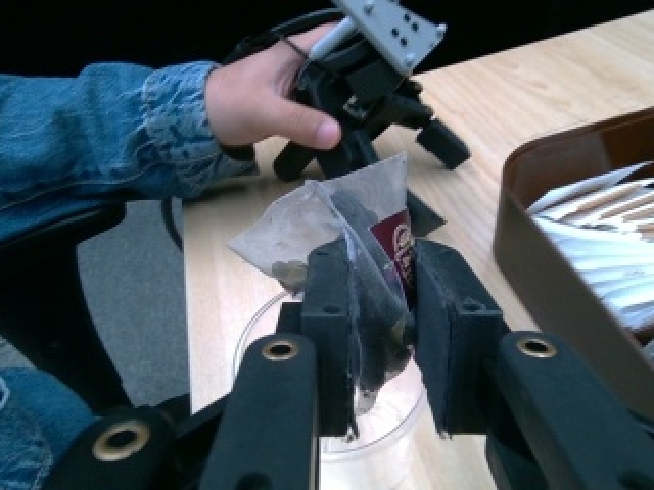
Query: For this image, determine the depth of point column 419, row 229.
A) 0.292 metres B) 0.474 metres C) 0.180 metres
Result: A)
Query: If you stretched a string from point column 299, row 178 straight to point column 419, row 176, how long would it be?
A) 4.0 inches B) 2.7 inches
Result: A)
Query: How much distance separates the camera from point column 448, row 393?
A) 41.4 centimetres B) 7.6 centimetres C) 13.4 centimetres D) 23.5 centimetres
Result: B)
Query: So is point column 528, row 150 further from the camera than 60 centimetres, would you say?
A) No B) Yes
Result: A)
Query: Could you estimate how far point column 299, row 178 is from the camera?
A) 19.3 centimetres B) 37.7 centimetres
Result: B)
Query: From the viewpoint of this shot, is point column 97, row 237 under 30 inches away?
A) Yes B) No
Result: B)
